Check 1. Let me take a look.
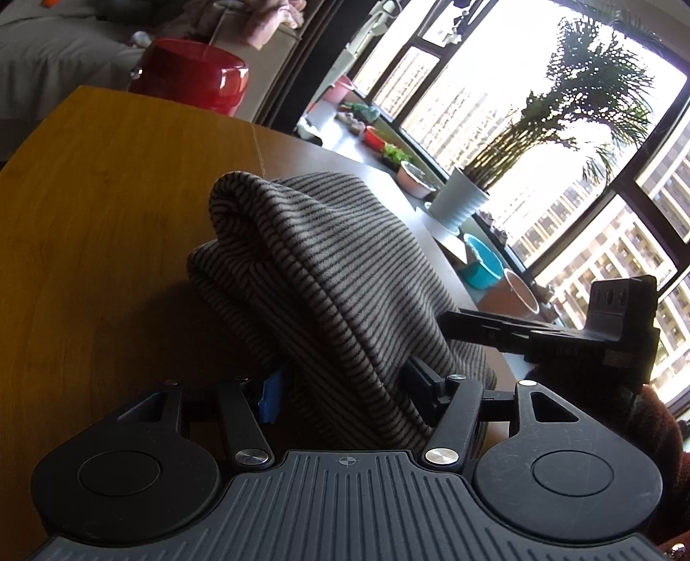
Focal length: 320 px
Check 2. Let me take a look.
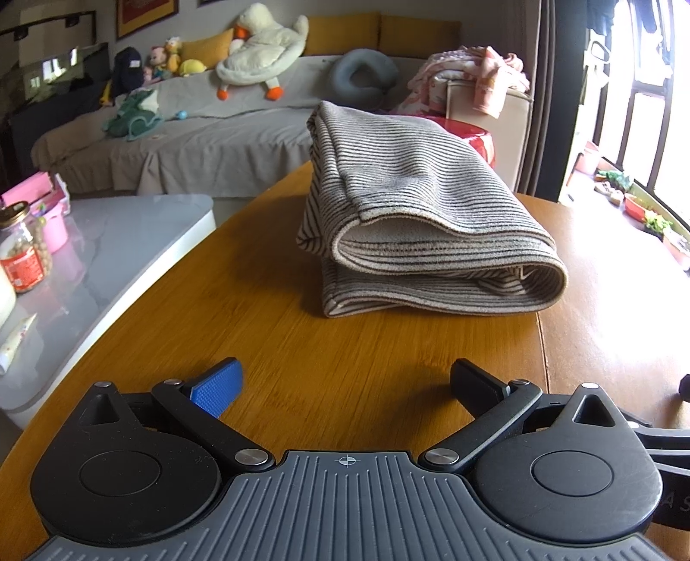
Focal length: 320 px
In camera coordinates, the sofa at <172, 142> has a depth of 1.05 metres.
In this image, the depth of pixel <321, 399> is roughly 0.14 metres.
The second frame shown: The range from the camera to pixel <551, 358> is 0.16 metres.
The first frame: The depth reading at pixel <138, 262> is 0.18 metres.
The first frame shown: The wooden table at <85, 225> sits 0.16 metres from the camera.
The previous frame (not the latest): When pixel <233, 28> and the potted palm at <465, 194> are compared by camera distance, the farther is the potted palm at <465, 194>.
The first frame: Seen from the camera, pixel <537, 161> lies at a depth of 1.80 metres.
